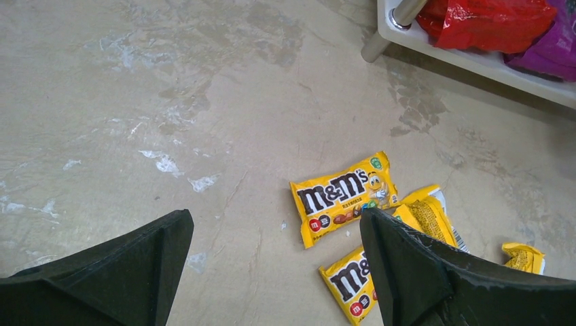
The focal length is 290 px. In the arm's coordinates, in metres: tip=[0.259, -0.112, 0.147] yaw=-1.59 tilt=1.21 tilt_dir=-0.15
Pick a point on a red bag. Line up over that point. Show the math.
Red bag: at (492, 25)
Spot straight below the gripper: (234, 240)
Offset right in the picture ≈ 0.235 m
Offset up in the picture ≈ 0.216 m
Picture right, in the arm's axes = (cos(yaw), sin(yaw)) = (cos(-1.59), sin(-1.59)) = (-0.019, -1.000)
Picture up, in the arm's axes = (-sin(yaw), cos(yaw)) = (1.000, -0.019)
Move = offset right * picture right + offset up * picture up = 0.235 * (-0.019, -1.000) + 0.216 * (1.000, -0.019) = (0.212, -0.239) m
Goal = tip + move = (0.259, -0.112) + (0.212, -0.239) = (0.471, -0.351) m
Length of the move = sqrt(0.212^2 + (-0.239)^2) = 0.319 m
Lined up before moving (within 0.02 m)? 0.319 >= 0.02, so no
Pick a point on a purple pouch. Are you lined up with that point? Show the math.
Purple pouch: at (549, 58)
Spot straight below the gripper: (234, 240)
Offset right in the picture ≈ 0.348 m
Offset up in the picture ≈ 0.217 m
Picture right, in the arm's axes = (cos(yaw), sin(yaw)) = (cos(-1.59), sin(-1.59)) = (-0.019, -1.000)
Picture up, in the arm's axes = (-sin(yaw), cos(yaw)) = (1.000, -0.019)
Move = offset right * picture right + offset up * picture up = 0.348 * (-0.019, -1.000) + 0.217 * (1.000, -0.019) = (0.210, -0.352) m
Goal = tip + move = (0.259, -0.112) + (0.210, -0.352) = (0.469, -0.464) m
Length of the move = sqrt(0.210^2 + (-0.352)^2) = 0.410 m
Lined up (within 0.02 m)? 0.410 >= 0.02, so no
